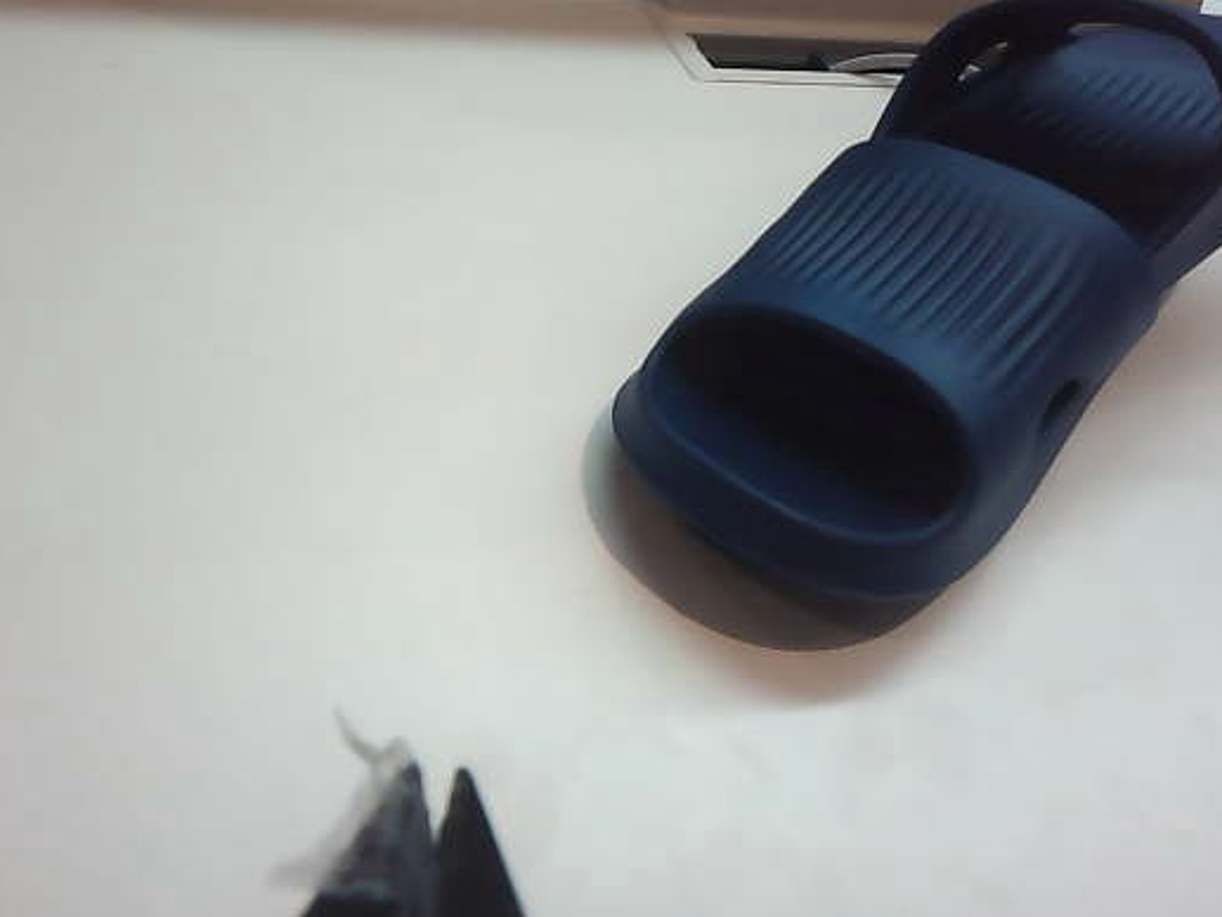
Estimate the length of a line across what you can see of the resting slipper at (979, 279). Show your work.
Physical size ≈ 10.3 cm
Edge pixels: (840, 157), (1099, 384)
Size in the image = √((1099 - 840)² + (384 - 157)²) = 344 px
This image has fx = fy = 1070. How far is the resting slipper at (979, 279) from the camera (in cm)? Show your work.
Depth = focal length · physical size / size in the image = 1070 · 10.3 / 344 = 32.0 cm
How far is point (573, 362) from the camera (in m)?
0.357
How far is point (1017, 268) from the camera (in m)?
0.296
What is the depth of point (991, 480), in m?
0.268
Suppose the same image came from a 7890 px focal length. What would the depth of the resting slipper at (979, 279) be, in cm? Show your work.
Depth = focal length · physical size / size in the image = 7890 · 10.3 / 344 = 236.2 cm
